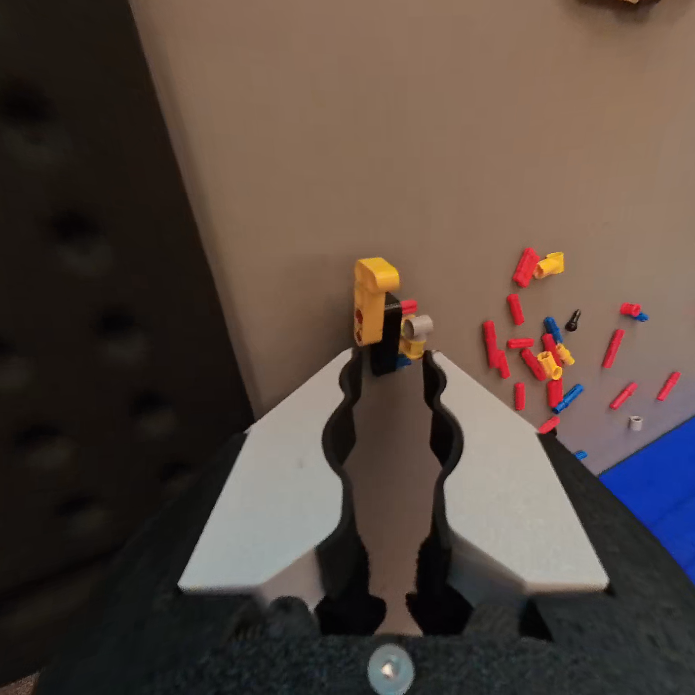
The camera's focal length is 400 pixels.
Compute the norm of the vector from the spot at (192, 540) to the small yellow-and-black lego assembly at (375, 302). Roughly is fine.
9 centimeters
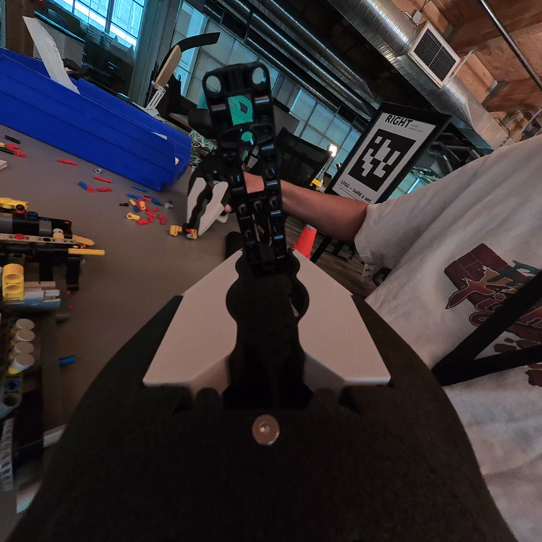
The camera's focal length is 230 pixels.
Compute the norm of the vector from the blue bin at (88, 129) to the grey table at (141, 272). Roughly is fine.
32 centimeters
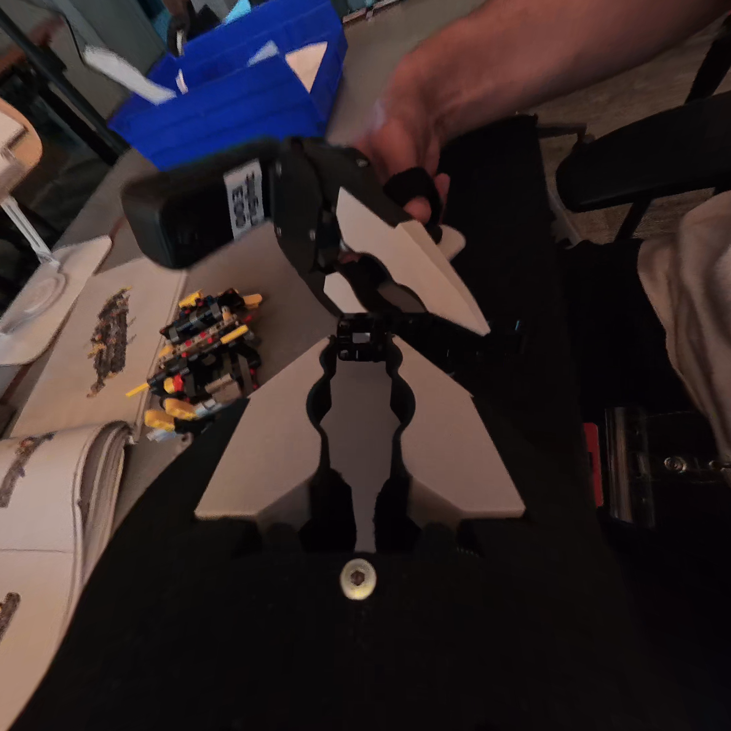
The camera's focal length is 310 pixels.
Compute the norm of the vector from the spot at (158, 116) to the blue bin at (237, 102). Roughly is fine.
11 centimeters
